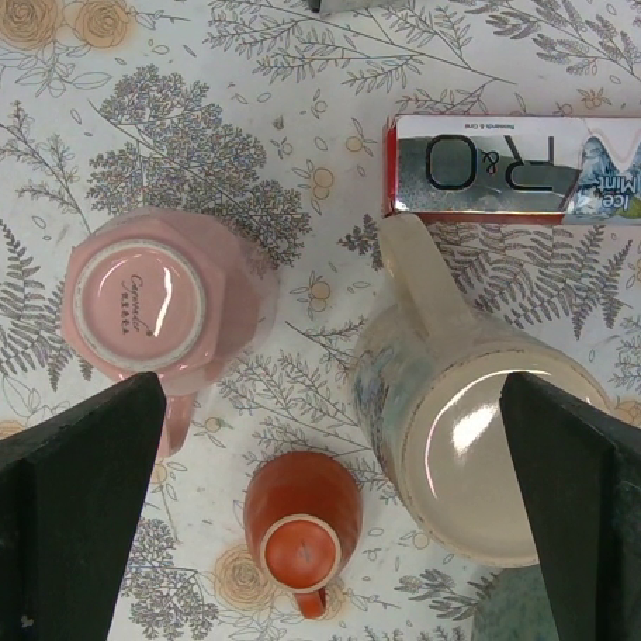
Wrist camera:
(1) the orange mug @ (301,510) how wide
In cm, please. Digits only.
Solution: 5.9
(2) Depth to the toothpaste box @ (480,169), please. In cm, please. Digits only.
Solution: 28.5
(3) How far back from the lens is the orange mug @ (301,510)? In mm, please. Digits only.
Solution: 282
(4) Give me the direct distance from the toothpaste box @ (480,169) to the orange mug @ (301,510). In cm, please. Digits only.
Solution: 18.0
